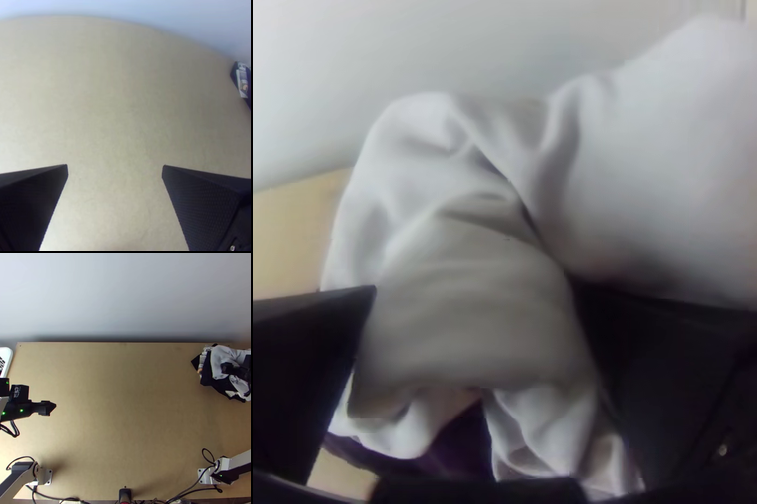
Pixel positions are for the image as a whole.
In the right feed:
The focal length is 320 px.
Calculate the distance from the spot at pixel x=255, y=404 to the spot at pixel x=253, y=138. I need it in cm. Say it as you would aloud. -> Fifty-two centimetres.
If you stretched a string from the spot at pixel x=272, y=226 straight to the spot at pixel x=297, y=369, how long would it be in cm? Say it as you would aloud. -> Thirty-two centimetres.
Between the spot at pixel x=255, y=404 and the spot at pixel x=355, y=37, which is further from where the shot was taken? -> The spot at pixel x=355, y=37.
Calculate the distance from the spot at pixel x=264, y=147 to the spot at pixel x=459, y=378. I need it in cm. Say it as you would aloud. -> Fifty-three centimetres.
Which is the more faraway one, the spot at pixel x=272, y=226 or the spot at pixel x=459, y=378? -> The spot at pixel x=272, y=226.
